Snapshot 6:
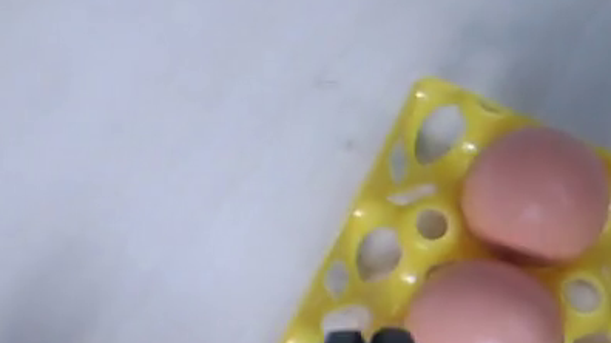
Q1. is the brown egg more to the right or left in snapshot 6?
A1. right

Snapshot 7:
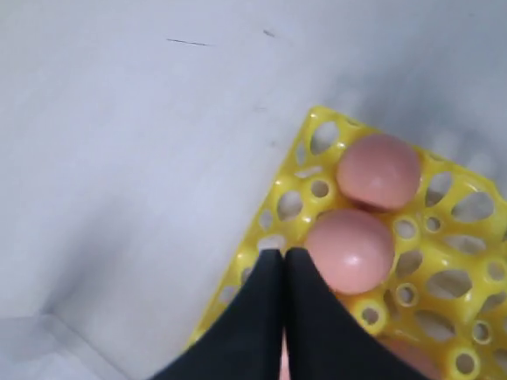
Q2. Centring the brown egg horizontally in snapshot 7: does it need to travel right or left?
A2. left

